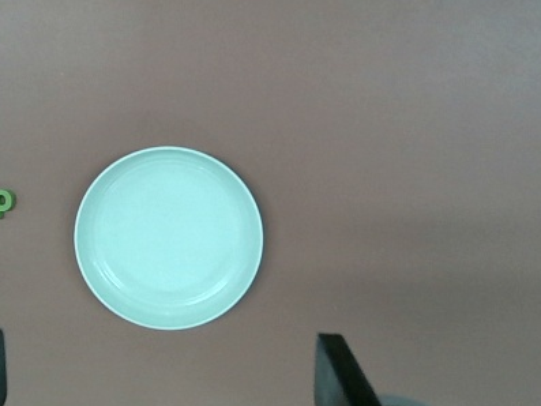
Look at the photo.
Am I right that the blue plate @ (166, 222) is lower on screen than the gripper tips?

no

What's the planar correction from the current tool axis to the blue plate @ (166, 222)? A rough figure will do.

left by 2 centimetres, down by 6 centimetres

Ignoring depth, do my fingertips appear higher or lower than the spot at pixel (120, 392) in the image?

higher

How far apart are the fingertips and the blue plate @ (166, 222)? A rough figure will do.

roughly 41 centimetres

